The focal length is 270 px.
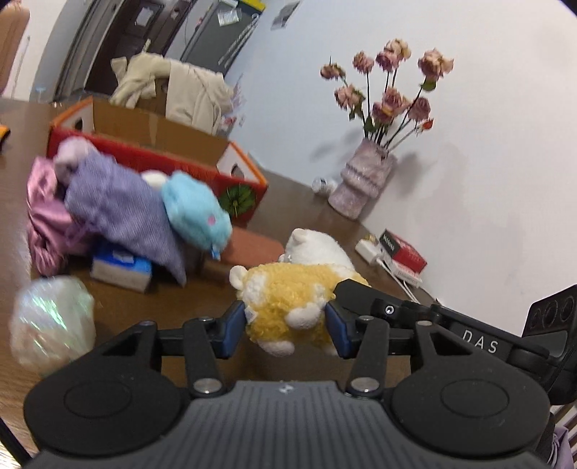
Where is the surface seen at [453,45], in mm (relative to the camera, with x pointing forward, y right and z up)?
(601, 565, 668)

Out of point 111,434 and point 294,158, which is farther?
point 294,158

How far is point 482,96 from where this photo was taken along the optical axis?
0.535m

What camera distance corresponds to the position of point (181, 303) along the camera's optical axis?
0.733 feet

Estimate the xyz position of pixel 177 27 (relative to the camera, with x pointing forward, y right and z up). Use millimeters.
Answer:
(2999, -1764, 3406)

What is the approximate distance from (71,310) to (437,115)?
0.899 m

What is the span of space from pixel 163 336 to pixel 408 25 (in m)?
1.251

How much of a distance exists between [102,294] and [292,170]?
1.102 metres

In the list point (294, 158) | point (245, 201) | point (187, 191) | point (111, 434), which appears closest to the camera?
point (111, 434)

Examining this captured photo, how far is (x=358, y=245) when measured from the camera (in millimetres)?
577

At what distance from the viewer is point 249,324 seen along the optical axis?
137 millimetres

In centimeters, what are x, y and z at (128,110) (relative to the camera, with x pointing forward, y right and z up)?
(40.3, -30.5, 24.8)

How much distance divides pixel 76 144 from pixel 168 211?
0.129 m

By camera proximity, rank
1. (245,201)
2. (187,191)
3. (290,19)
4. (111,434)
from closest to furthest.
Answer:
(111,434), (187,191), (245,201), (290,19)

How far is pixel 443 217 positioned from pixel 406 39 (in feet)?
2.454

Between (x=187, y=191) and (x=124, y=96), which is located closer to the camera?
(x=187, y=191)

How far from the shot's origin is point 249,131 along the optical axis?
5.517ft

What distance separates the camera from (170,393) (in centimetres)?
5.2

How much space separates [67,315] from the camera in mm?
102

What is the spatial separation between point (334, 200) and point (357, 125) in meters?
0.362

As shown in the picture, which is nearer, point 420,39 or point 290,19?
point 420,39

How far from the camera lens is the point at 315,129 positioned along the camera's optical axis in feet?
3.699

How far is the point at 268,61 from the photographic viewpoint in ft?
5.610
